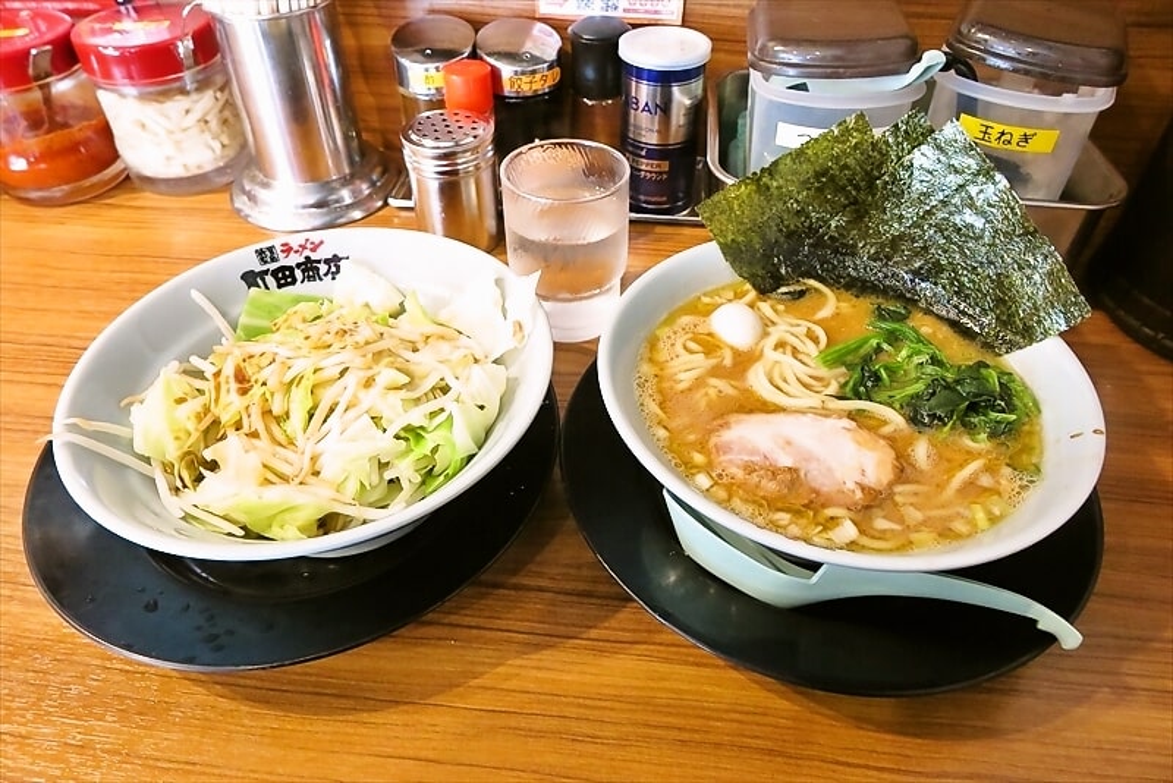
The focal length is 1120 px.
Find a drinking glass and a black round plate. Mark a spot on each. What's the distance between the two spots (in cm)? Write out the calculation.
Drinking glass: pixel (568, 229), depth ≈ 58.2 cm
Black round plate: pixel (813, 629), depth ≈ 43.7 cm
Difference across the image ≈ 20.2 cm
Depth difference = 58.2 - 43.7 = 14.5 cm
Straight-line distance = √(difference across the image² + depth difference²) = √(20.2² + 14.5²) = 24.9 cm
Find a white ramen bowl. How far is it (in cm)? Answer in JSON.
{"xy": [198, 333], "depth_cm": 53.7}
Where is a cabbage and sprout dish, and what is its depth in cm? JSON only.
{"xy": [317, 409], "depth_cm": 49.0}
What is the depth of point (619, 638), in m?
0.464
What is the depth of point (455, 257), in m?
0.553
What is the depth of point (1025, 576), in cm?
45.3
